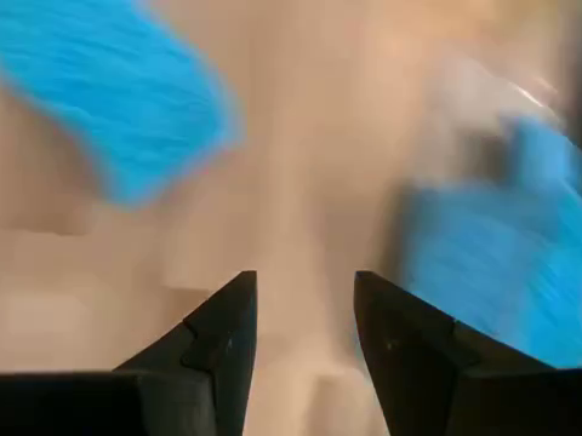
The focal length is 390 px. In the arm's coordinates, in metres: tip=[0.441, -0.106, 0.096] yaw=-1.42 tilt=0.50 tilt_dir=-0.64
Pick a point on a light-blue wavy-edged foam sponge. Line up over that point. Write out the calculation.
Light-blue wavy-edged foam sponge: pixel (85, 55)
Spot straight below the gripper: (225, 250)
Error right in the picture ≈ -0.063 m
Error up in the picture ≈ 0.083 m
Picture right, in the arm's axes = (cos(yaw), sin(yaw)) = (cos(-1.42), sin(-1.42)) = (0.150, -0.989)
Picture up, in the arm's axes = (-sin(yaw), cos(yaw)) = (0.989, 0.150)
Move = error right * picture right + error up * picture up = -0.063 * (0.150, -0.989) + 0.083 * (0.989, 0.150) = (0.073, 0.075) m
New position = tip + move = (0.441, -0.106) + (0.073, 0.075) = (0.514, -0.031) m
Length of the move = sqrt(0.073^2 + 0.075^2) = 0.105 m
Lined up before moving (within 0.02 m)? 0.105 >= 0.02, so no
